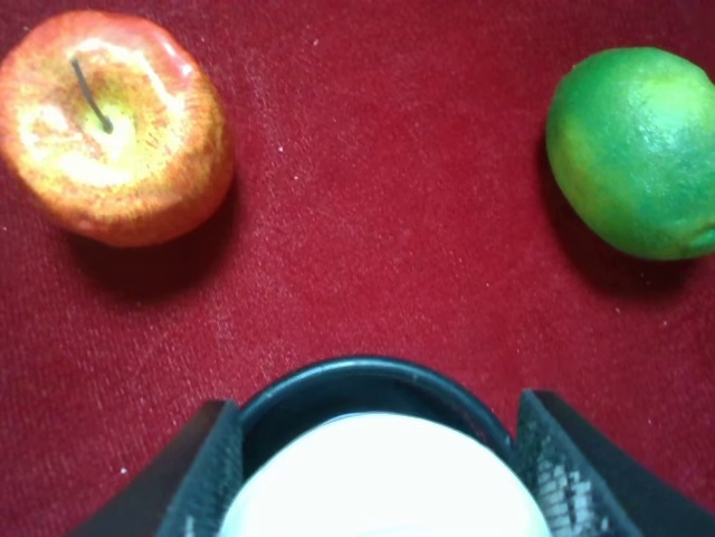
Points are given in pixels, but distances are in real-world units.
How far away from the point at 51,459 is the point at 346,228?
0.143 m

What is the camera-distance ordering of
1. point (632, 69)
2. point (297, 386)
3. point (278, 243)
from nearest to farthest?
point (297, 386) < point (632, 69) < point (278, 243)

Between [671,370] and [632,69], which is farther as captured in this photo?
[671,370]

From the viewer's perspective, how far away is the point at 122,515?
0.077 metres

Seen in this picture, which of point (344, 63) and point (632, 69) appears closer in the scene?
point (632, 69)

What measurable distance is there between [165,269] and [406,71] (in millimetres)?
129

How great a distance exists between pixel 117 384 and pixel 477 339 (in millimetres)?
143

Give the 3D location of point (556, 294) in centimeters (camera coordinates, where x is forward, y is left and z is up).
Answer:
(28.3, -8.2, -1.0)

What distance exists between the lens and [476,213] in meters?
0.284

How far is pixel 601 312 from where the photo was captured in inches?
11.16

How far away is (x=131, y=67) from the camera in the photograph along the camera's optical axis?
8.30 inches

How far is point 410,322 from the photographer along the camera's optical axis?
0.276m

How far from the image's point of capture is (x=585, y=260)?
0.936ft

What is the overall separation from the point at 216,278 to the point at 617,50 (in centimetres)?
17.4

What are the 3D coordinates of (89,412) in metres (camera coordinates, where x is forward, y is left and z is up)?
(0.262, 0.103, -0.054)

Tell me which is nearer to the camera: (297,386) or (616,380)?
(297,386)

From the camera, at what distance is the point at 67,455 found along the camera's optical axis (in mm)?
260

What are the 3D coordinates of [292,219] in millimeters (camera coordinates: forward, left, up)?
(277, 28, 20)

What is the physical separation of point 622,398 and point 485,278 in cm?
7.4

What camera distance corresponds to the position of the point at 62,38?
20.7 centimetres

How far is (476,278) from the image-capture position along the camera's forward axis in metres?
0.281

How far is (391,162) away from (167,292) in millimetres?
105

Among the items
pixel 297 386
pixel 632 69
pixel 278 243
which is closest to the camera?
pixel 297 386
